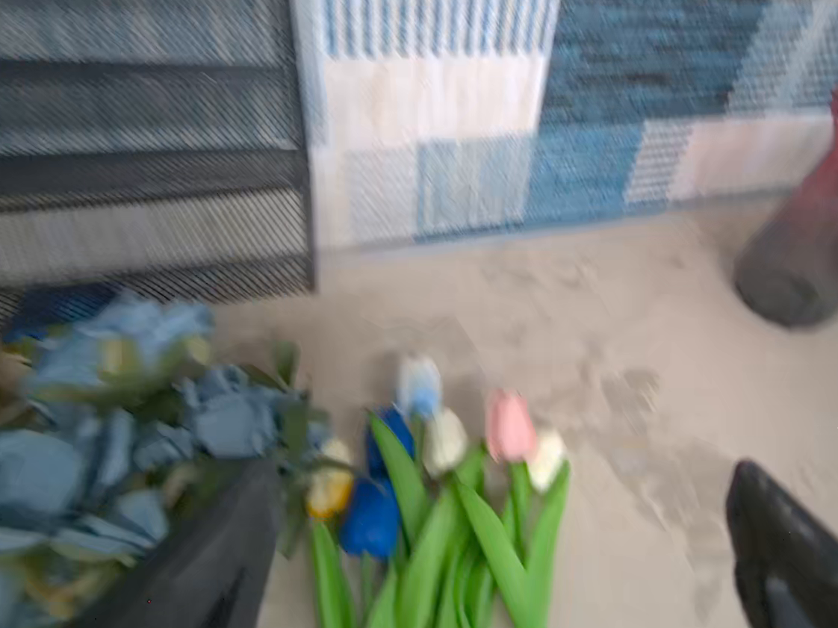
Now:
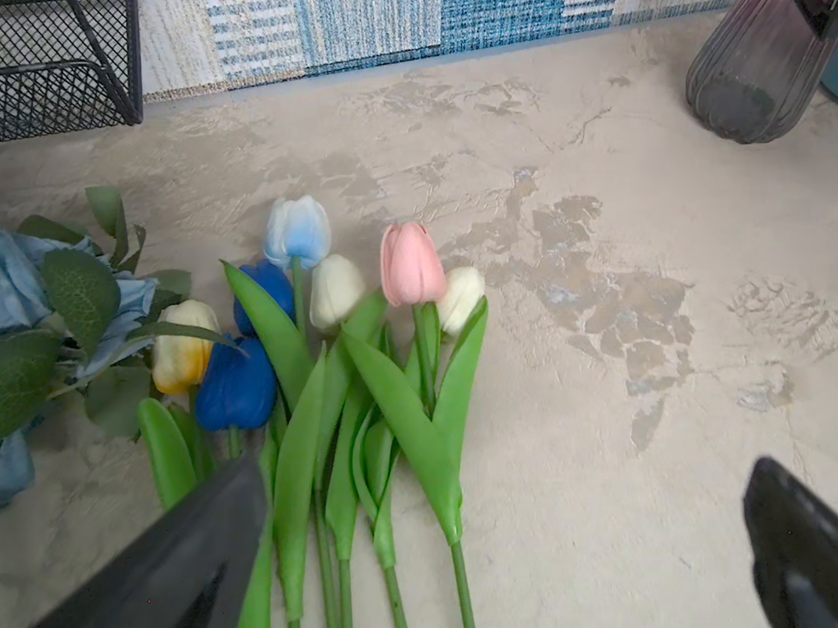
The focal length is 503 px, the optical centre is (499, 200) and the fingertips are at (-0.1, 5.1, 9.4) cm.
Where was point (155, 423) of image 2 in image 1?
[323, 547]
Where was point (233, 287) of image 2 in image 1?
[371, 431]
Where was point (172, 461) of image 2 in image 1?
[332, 585]
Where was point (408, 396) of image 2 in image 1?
[504, 544]
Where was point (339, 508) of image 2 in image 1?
out of view
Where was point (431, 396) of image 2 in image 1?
[523, 546]
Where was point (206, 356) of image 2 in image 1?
[350, 488]
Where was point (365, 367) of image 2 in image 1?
[472, 513]
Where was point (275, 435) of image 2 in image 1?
[398, 567]
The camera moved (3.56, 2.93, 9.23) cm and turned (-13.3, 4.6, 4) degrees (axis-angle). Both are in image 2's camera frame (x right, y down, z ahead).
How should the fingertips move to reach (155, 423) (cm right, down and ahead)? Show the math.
Match in image 1: (323, 547)
Lens distortion: small
With the camera's turn undone = (323, 547) rotated by (13.3, -4.6, -4) degrees = (320, 414)
Shift in x = 320 - 155 = 165 px
Pixels from centre = 320 - 499 = -179 px
Depth = (focal length × move right - pixels from centre × move ahead) / shift = (503 × 3.56 - (-179) × 9.23) / 165 = (1790.68 - (-1652.17)) / 165 = 3442.85 / 165 = 20.9 cm
Right of the camera ≈ -14.3 cm
Down from the camera ≈ 8.7 cm
From the fingertips = (right, down, depth) - fingertips = (-14.3, 8.7, 20.9) - (-0.1, 5.1, 9.4) = (-14.2, 3.6, 11.5) cm
If I closed now, would that point be between the fingertips? no
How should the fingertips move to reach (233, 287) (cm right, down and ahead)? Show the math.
Match in image 1: (371, 431)
Lens distortion: small
With the camera's turn undone = (371, 431) rotated by (13.3, -4.6, -4) degrees = (350, 314)
Shift in x = 350 - 233 = 117 px
Pixels from centre = 350 - 499 = -149 px
Depth = (focal length × move right - pixels from centre × move ahead) / shift = (503 × 3.56 - (-149) × 9.23) / 117 = (1790.68 - (-1375.27)) / 117 = 3165.95 / 117 = 27.1 cm
Right of the camera ≈ -14.3 cm
Down from the camera ≈ 4.4 cm
From the fingertips = (right, down, depth) - fingertips = (-14.3, 4.4, 27.1) - (-0.1, 5.1, 9.4) = (-14.2, -0.7, 17.7) cm
If I closed now, would that point be between the fingertips? no
